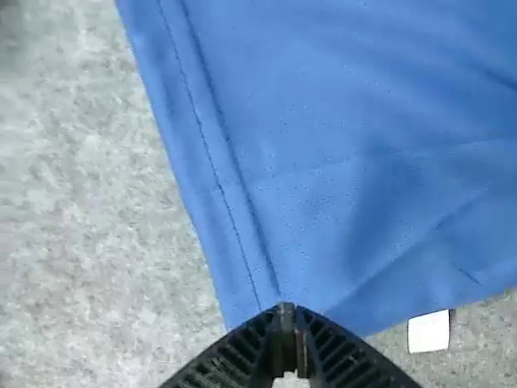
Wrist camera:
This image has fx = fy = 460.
Prompt: How wide is the white tag, for grasping purposes?
Response: About 0.015 m

Prompt: Depth estimate for the blue shirt, please.
Response: About 0.152 m

